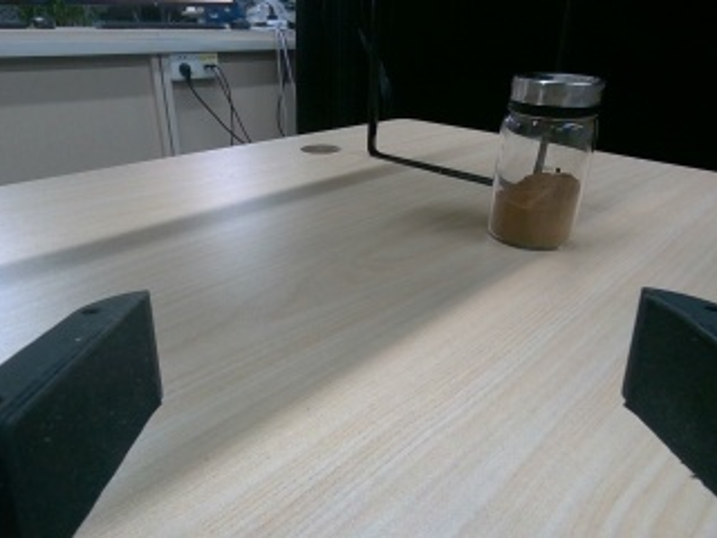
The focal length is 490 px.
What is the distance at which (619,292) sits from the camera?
0.931 ft

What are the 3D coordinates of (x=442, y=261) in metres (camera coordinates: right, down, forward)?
(0.054, -0.005, 0.315)

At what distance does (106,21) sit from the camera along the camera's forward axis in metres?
1.732

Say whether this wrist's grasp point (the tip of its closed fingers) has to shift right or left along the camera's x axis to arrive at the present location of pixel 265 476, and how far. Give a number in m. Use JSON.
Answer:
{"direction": "left", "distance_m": 0.039}

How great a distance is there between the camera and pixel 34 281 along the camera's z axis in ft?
0.916

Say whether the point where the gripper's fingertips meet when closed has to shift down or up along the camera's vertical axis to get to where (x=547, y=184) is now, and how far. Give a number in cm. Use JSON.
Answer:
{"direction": "up", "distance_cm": 6.1}

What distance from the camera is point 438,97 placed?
135.1 cm

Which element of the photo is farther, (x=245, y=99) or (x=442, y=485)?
(x=245, y=99)

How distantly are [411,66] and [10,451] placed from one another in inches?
58.62

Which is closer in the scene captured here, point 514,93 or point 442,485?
point 442,485

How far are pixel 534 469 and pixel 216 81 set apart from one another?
5.848 ft

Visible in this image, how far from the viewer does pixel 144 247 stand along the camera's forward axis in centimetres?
32.5

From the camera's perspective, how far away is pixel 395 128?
703mm

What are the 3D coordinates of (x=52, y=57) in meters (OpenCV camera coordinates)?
(-0.866, -0.600, 1.354)

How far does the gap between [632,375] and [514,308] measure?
0.607ft

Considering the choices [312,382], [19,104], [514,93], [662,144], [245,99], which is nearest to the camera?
[312,382]

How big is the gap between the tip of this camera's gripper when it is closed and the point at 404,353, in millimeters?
118

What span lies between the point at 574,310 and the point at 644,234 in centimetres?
14.7

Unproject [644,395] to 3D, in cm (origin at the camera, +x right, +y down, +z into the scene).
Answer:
(4.8, 2.1, 8.2)

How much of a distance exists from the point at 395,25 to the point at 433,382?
1420mm

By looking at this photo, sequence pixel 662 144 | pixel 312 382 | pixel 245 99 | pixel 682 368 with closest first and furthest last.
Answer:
pixel 682 368 < pixel 312 382 < pixel 662 144 < pixel 245 99

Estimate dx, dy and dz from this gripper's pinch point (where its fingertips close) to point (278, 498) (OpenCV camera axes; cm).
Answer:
(-3.4, 6.6, 4.2)

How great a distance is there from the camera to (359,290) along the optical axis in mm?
279

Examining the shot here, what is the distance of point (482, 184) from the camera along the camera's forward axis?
0.467m

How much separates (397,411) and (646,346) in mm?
125

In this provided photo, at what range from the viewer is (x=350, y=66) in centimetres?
154.3

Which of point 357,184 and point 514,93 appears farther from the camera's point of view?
point 357,184
